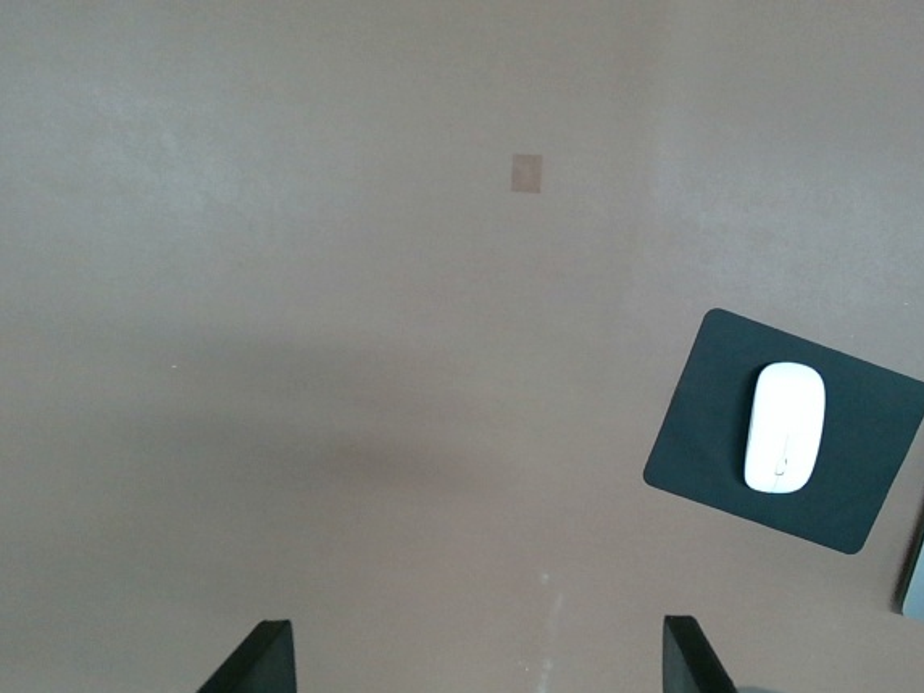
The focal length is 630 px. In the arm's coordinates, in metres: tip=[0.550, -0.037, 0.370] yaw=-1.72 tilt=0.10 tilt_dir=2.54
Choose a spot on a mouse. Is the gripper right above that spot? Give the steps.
Mouse: pixel (786, 423)
Where the gripper would land: (529, 387)
Offset right in the picture ≈ 0.209 m
Offset up in the picture ≈ -0.027 m
Picture right, in the arm's axes = (cos(yaw), sin(yaw)) = (cos(-1.72), sin(-1.72)) = (-0.149, -0.989)
Picture up, in the arm's axes = (-sin(yaw), cos(yaw)) = (0.989, -0.149)
Move = offset right × picture right + offset up × picture up = 0.209 × (-0.149, -0.989) + (-0.027) × (0.989, -0.149) = (-0.058, -0.203) m
Goal = tip + move = (0.550, -0.037) + (-0.058, -0.203) = (0.492, -0.240) m
Length of the move = √((-0.058)² + (-0.203)²) = 0.211 m
Lined up (within 0.02 m)? 0.211 ≥ 0.02, so no
